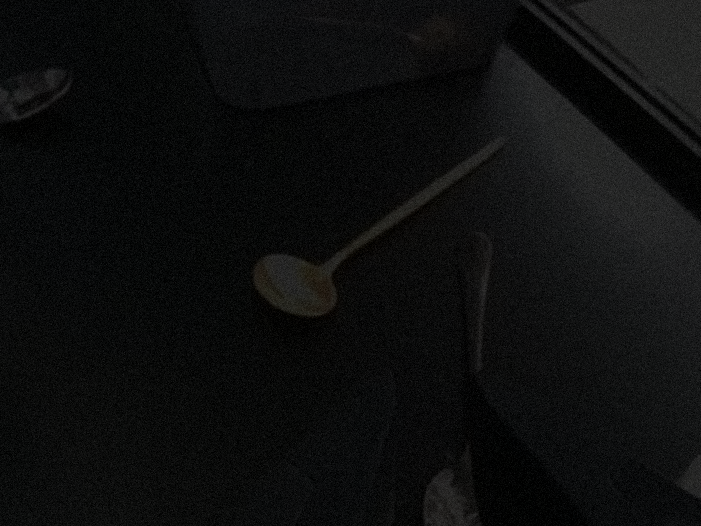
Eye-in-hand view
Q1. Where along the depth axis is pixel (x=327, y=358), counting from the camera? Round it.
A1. 30 centimetres

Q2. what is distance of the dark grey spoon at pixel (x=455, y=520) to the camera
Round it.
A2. 25 centimetres

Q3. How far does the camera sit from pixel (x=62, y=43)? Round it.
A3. 41 centimetres

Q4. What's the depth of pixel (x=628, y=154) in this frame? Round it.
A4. 39 centimetres

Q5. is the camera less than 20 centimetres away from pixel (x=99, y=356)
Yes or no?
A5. no

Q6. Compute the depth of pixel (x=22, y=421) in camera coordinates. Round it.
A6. 28 centimetres

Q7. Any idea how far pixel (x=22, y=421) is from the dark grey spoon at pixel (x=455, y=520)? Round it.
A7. 18 centimetres

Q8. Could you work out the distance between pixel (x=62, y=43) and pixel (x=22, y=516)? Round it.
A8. 28 centimetres

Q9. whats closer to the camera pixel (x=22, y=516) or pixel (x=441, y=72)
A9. pixel (x=22, y=516)

